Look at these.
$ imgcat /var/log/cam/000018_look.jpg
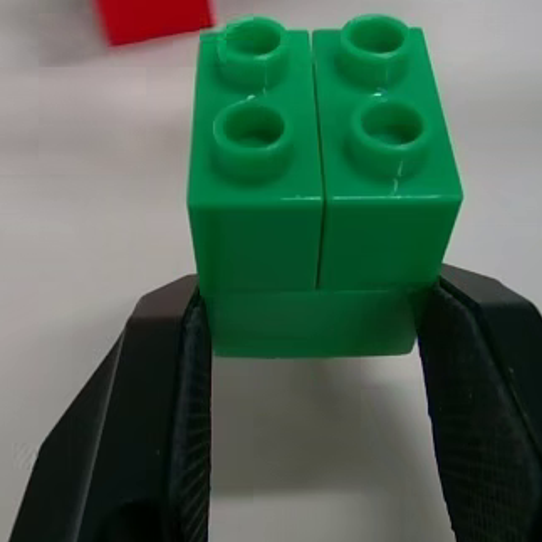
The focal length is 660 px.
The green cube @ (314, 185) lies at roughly 7.8 centimetres from the camera.
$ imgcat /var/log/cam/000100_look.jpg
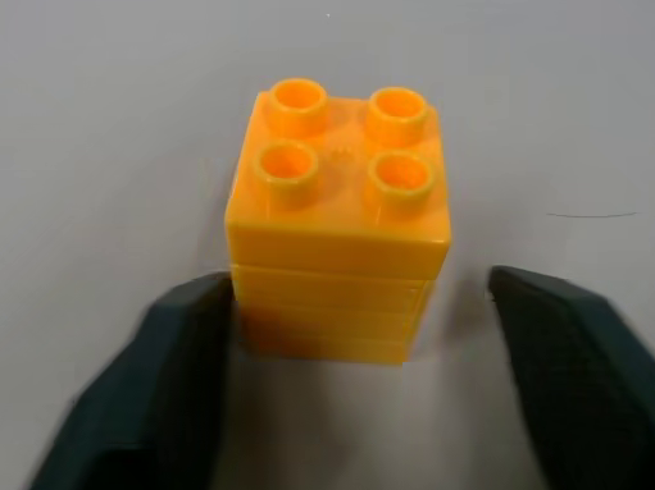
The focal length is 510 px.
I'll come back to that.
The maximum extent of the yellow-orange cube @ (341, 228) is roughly 4.7 centimetres.
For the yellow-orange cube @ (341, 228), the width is 3.3 centimetres.
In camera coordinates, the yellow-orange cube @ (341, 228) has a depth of 7.4 centimetres.
